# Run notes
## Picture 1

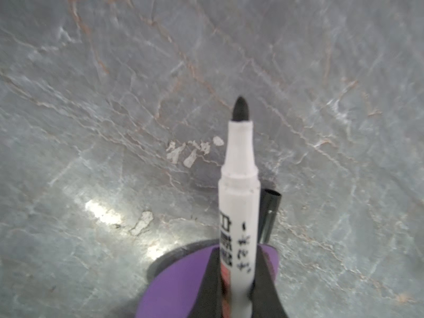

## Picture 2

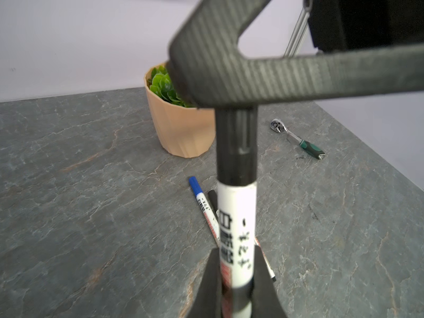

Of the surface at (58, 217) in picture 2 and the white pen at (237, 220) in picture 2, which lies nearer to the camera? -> The white pen at (237, 220) in picture 2
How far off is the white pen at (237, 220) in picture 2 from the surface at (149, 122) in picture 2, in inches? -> Around 15.3 in
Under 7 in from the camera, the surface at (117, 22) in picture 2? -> No
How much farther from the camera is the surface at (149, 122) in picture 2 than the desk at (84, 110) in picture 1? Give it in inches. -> 11.7 in
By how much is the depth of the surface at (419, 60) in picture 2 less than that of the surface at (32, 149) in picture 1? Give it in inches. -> 2.9 in
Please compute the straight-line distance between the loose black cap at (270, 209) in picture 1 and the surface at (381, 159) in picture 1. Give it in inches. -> Around 4.6 in
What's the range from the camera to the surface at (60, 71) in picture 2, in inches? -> Around 16.1 in
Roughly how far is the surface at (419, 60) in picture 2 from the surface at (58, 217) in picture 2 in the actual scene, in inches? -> Around 13.9 in
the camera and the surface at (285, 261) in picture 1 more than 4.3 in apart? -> Yes
